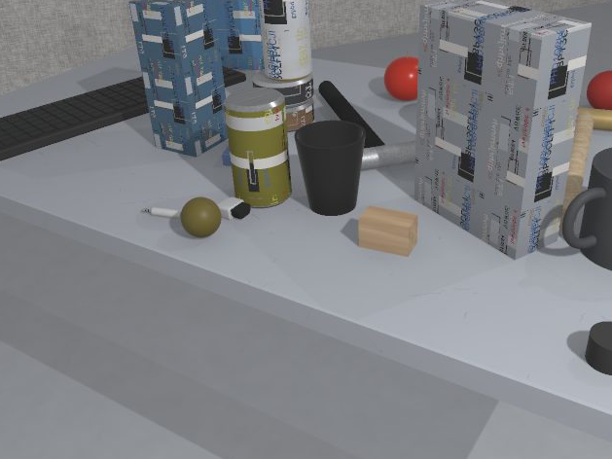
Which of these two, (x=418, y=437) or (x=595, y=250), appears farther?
(x=418, y=437)

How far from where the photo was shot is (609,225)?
2.010 ft

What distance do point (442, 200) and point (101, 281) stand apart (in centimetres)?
137.5

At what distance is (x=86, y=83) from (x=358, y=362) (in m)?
0.833

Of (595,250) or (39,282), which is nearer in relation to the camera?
(595,250)

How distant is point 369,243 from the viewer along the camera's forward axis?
68.2 cm

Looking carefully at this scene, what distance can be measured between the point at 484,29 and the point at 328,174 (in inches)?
8.36

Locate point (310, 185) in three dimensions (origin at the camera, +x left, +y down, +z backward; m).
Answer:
(-0.005, -0.048, -0.732)

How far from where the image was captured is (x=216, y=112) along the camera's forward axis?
0.911m

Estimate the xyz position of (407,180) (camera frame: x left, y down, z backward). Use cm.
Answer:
(-12.0, -5.8, -80.9)

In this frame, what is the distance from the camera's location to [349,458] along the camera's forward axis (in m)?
1.316

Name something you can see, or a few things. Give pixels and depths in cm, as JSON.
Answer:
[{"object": "cup", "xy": [331, 165], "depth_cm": 70.5}, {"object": "box", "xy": [497, 118], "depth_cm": 61.3}, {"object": "can", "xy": [259, 146], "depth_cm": 72.6}]

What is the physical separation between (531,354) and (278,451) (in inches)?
35.44

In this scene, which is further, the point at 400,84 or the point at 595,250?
the point at 400,84

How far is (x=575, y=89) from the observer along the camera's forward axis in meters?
0.592

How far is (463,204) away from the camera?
69.3cm

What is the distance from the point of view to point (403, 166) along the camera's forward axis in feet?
2.757

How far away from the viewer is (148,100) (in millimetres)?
898
